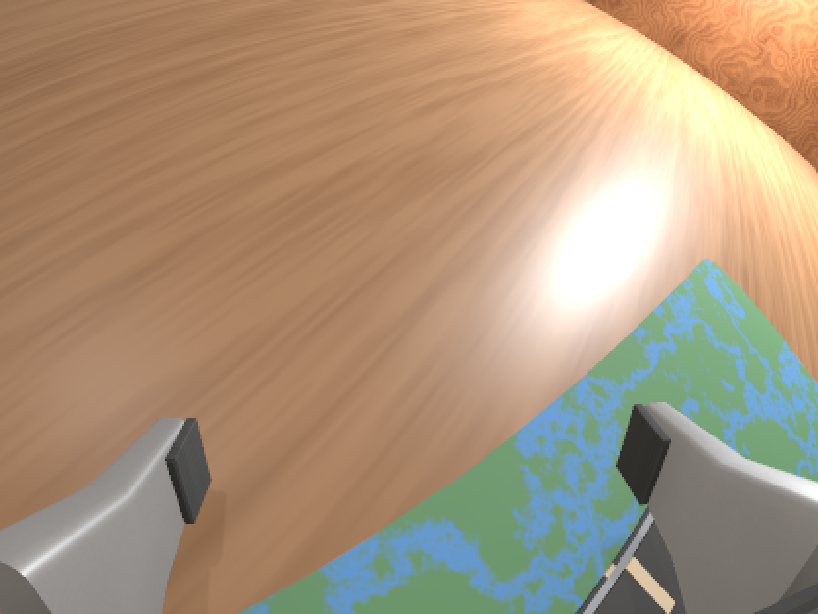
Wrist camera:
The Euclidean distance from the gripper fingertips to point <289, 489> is 37 millimetres.
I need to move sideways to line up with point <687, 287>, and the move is 150 millimetres right.
